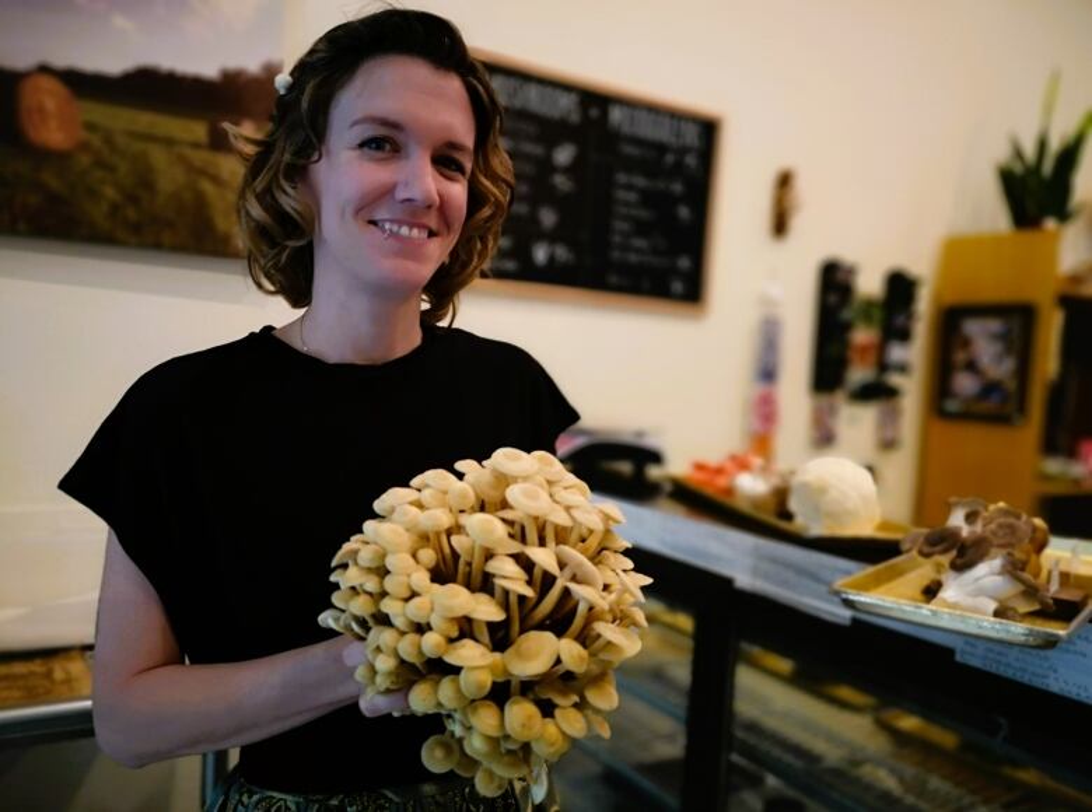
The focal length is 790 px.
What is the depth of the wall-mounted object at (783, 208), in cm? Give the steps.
Edge pixels: (784, 168), (782, 240)
Real span ≈ 26.3 cm
Span in pixels = √((784 − 782)² + (240 − 168)²) = 72 px
Distance from the camera = focal length × real span / span in pixels = 790 × 26.3 / 72 = 288.6 cm
